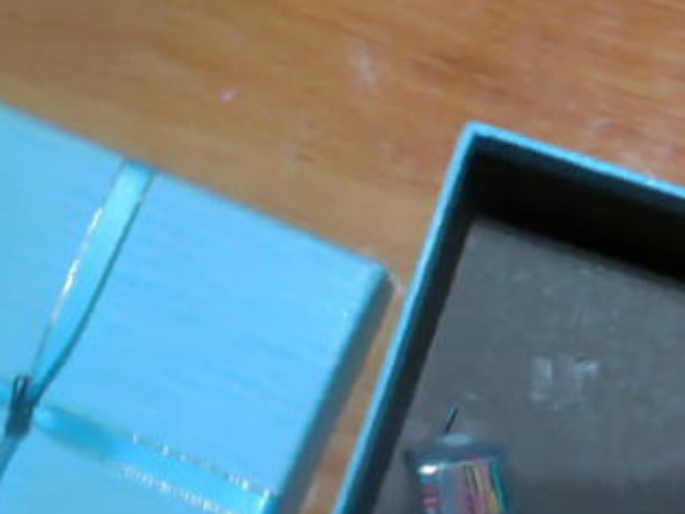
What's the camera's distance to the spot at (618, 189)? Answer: 235mm.
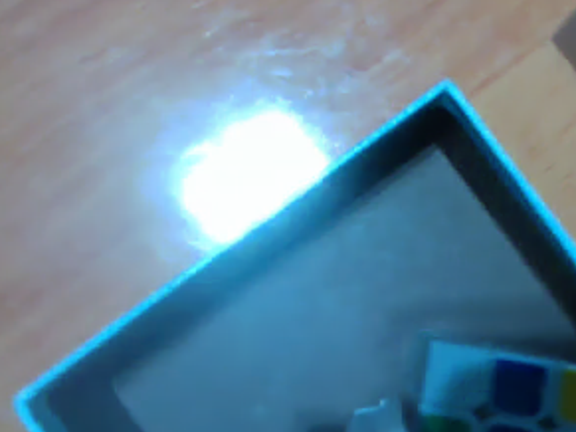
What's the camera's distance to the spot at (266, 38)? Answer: 321mm.
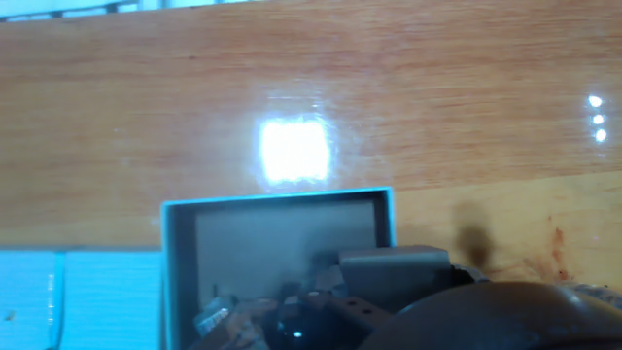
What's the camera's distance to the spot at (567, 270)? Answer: 349mm.
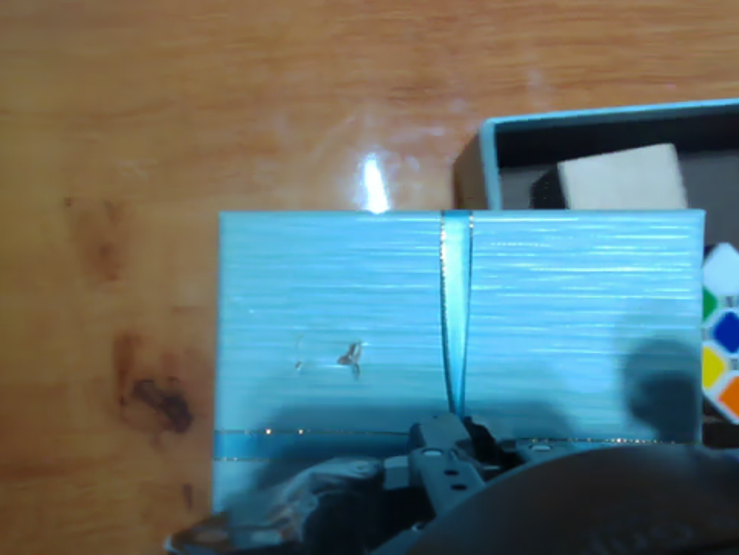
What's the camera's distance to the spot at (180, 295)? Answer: 348mm.
